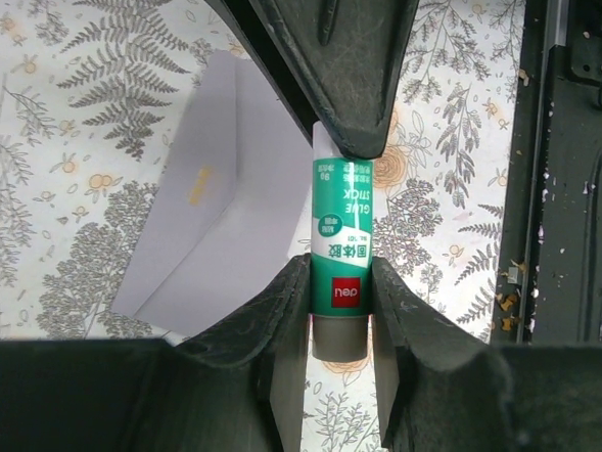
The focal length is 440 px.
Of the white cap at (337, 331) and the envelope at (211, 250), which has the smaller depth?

white cap

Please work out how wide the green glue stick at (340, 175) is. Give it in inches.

0.7

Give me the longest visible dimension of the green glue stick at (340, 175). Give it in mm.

62

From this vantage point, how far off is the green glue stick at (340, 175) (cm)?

13.2

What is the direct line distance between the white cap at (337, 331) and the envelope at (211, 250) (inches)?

9.0

